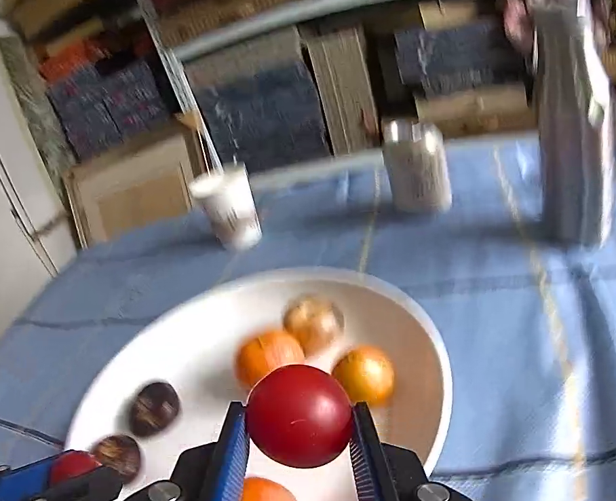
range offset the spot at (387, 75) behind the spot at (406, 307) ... 0.99m
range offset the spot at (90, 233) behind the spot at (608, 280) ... 1.22m
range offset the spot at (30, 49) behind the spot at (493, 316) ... 1.03m
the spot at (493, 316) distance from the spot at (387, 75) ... 1.16m
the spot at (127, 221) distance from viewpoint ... 1.43m
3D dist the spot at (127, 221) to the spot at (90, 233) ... 0.20m
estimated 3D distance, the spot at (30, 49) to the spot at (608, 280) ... 1.94m
